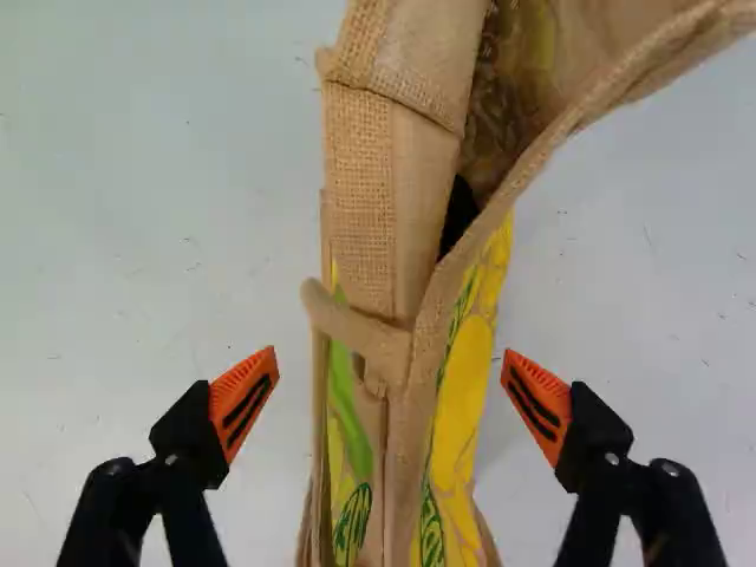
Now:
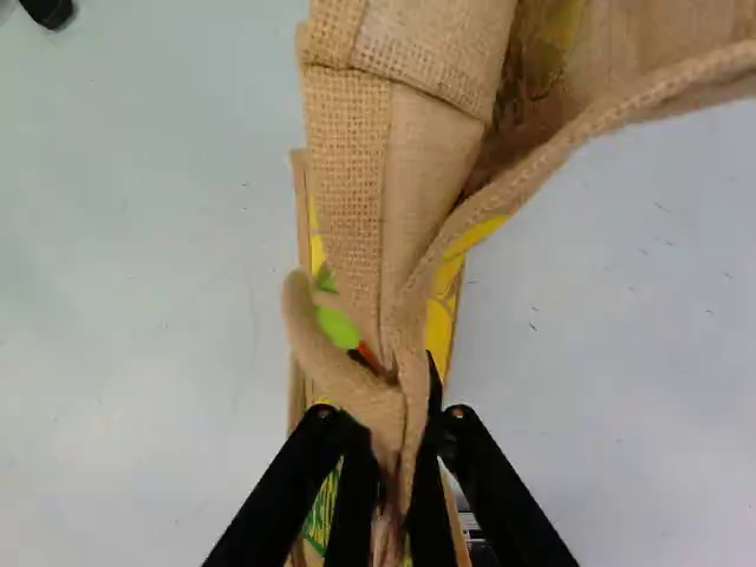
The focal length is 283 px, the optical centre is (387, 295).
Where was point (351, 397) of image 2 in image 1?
moved
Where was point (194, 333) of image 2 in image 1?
[130, 427]
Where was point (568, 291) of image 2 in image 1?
[624, 367]
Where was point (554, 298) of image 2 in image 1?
[605, 376]
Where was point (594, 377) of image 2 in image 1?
hidden
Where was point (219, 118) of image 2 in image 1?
[149, 153]
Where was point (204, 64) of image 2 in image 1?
[130, 83]
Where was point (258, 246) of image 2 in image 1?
[206, 317]
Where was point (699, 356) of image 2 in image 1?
out of view
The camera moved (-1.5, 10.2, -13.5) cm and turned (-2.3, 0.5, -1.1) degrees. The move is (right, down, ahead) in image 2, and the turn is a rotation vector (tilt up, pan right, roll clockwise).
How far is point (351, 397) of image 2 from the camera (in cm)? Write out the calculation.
In image 1: it moved, so can't triangulate
Depth by eye ≈ 11.4 cm
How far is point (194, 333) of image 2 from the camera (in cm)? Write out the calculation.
In image 1: (130, 427)
Lens distortion: small
Corrected for the turn = (130, 427) rotated by (2.3, -0.5, 1.1) degrees = (128, 410)
Shift in y = 410 - 333 = 77 px
Pixels from centre = 410 - 295 = 115 px
Depth = (focal length × move down - pixels from centre × move ahead) / shift = (283 × 10.2 - 115 × (-13.5)) / 77 = (2886.6 - (-1552.5)) / 77 = 4439.1 / 77 = 57.7 cm
